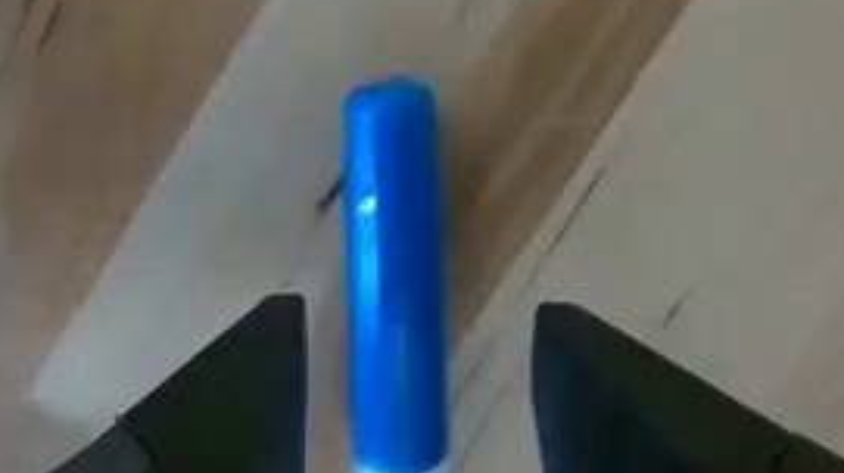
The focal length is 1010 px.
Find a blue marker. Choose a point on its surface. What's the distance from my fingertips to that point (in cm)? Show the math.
Where the fingertips would meet: pixel (440, 355), depth ≈ 11.0 cm
Blue marker: pixel (390, 107), depth ≈ 11.1 cm
Forward = object depth − fingertip depth = 11.1 − 11.0 = 0.1 cm
Right of the fingertips ≈ -0.5 cm
Down from the fingertips ≈ -2.7 cm
Distance = √(forward² + right² + down²) = √(0.1² + (-0.5)² + (-2.7)²) = 2.7 cm
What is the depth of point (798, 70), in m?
0.126
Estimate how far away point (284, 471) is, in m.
0.085
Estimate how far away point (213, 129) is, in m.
0.116
